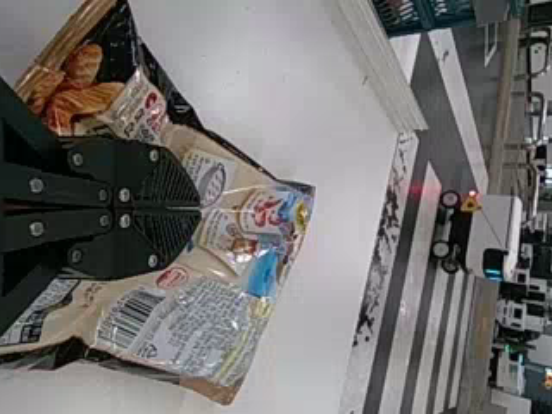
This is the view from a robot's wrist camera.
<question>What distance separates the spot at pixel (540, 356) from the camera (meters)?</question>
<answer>10.012 m</answer>
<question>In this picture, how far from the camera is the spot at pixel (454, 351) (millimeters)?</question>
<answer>4756 mm</answer>
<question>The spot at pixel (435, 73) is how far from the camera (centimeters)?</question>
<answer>315.4 cm</answer>
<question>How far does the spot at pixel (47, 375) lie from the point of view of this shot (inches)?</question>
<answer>8.2 in</answer>
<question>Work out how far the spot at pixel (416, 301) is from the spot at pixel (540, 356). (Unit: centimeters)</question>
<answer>996.5 cm</answer>
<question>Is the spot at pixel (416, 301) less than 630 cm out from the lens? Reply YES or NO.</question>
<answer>YES</answer>
